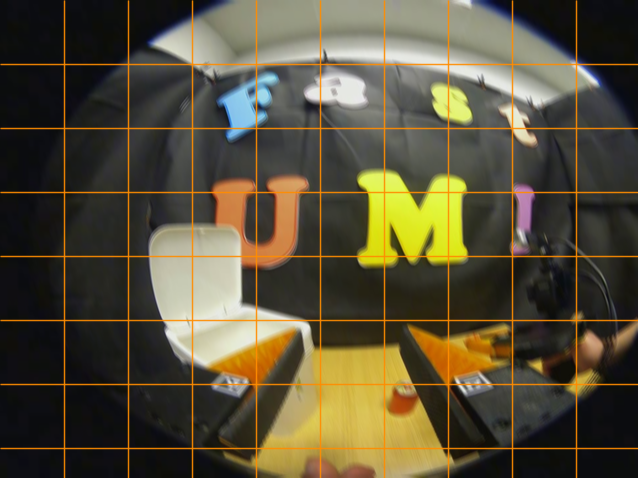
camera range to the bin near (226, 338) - 36.0 centimeters
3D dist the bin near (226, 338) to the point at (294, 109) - 78.9 centimeters
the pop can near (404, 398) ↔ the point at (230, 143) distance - 95.2 centimeters
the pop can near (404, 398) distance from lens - 28.6 centimeters
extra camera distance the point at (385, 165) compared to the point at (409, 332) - 47.2 centimeters
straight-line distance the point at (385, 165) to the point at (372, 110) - 25.4 centimeters
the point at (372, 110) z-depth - 59.5 centimeters
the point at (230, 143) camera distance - 63.8 centimeters
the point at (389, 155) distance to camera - 59.2 centimeters
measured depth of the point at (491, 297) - 55.5 centimeters
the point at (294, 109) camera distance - 61.9 centimeters
